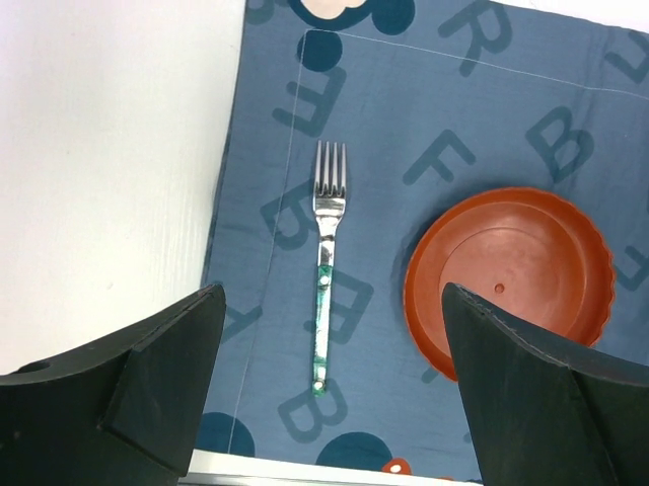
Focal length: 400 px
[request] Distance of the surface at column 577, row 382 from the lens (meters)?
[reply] ~0.066 meters
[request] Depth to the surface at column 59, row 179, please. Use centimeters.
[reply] ~30.2 centimeters
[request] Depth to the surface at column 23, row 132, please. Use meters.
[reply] ~0.295 meters
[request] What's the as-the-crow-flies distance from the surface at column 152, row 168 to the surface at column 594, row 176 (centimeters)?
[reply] ~36.7 centimeters
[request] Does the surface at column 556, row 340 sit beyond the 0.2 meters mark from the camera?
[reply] no
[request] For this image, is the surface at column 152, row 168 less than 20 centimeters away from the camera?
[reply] no
